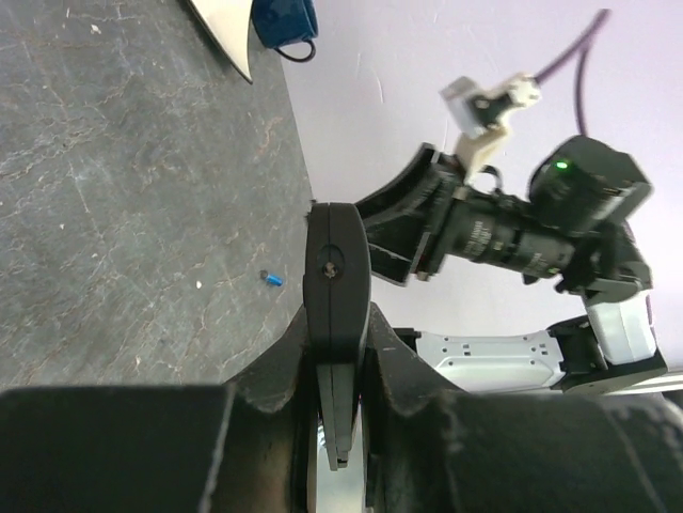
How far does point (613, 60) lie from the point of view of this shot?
It's roughly 71.6 cm from the lens.
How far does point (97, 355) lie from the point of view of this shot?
It's roughly 24.2 cm from the lens.
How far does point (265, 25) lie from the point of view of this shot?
It's roughly 64.3 cm from the lens.
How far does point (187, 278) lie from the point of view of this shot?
It's roughly 34.6 cm from the lens.
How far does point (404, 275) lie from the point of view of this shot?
It's roughly 34.4 cm from the lens.
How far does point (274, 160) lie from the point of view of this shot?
It's roughly 62.0 cm from the lens.
